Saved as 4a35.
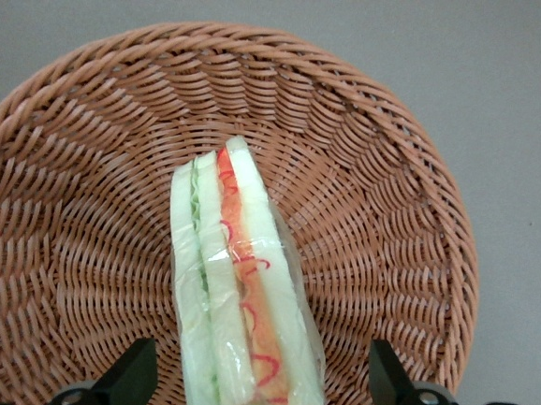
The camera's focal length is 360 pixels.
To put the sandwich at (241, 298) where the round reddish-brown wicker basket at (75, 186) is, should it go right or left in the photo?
left
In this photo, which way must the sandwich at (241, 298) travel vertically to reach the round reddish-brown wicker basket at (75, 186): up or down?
up
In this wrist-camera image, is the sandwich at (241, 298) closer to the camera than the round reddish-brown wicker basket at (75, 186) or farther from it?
closer
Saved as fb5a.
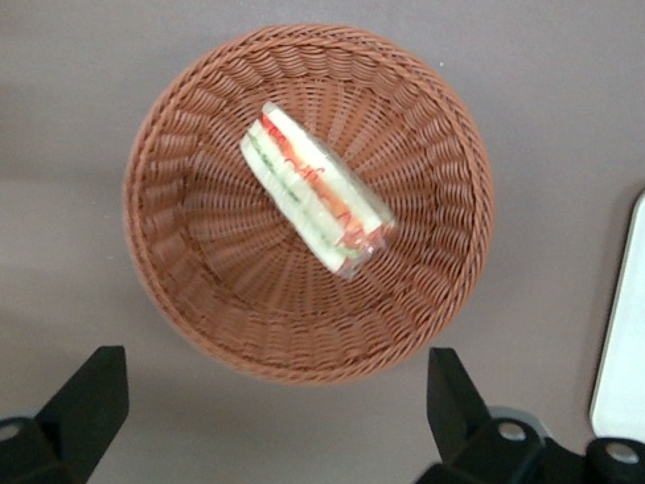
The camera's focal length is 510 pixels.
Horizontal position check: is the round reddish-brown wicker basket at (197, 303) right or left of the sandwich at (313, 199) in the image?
left
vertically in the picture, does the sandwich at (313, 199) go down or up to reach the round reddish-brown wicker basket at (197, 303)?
down
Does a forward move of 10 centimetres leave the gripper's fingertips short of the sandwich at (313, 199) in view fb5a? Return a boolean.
true
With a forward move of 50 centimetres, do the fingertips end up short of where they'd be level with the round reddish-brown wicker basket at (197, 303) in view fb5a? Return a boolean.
false
